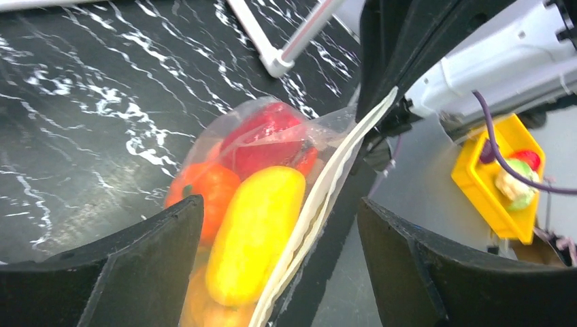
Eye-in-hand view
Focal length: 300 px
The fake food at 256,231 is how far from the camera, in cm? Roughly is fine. Depth: 21cm.
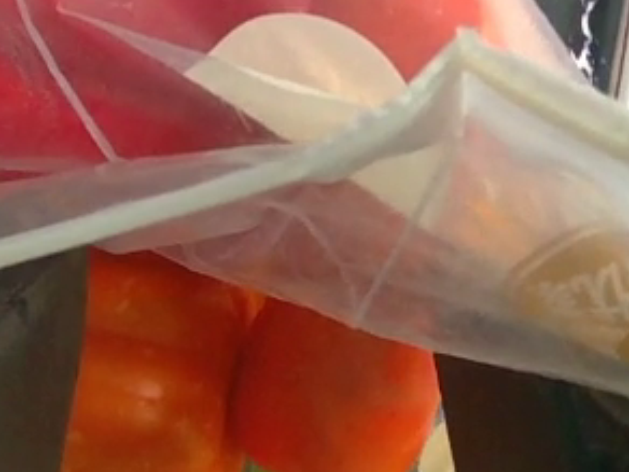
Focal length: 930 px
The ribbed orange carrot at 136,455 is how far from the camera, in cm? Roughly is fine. Depth: 15cm.
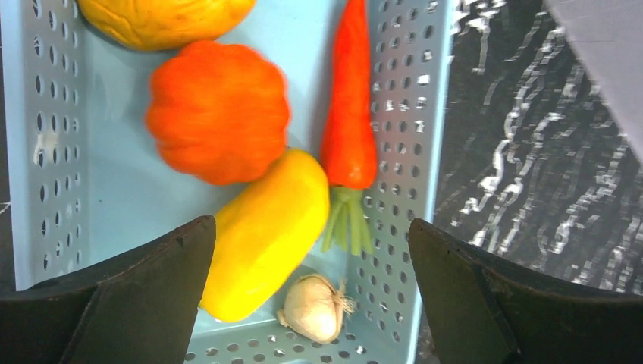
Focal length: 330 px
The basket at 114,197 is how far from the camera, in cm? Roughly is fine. Depth: 21cm.
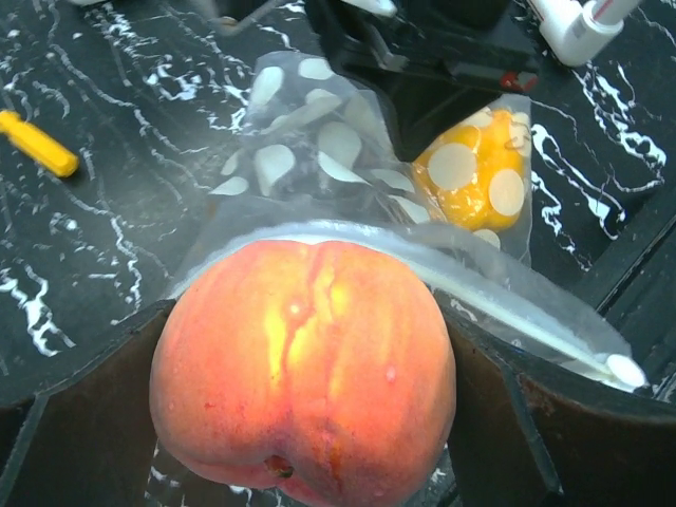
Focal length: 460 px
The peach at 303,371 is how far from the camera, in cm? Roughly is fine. Depth: 9cm.
